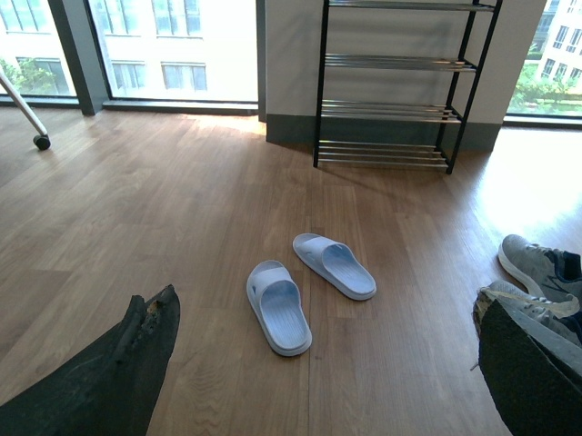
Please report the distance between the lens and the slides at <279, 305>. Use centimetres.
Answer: 72.3
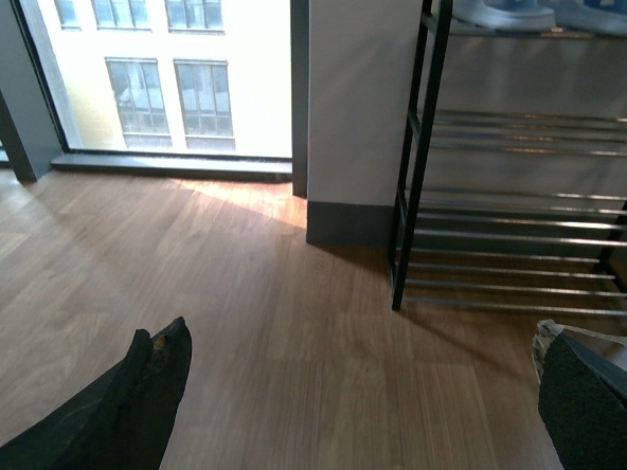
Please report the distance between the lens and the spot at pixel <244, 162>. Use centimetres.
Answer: 146.6
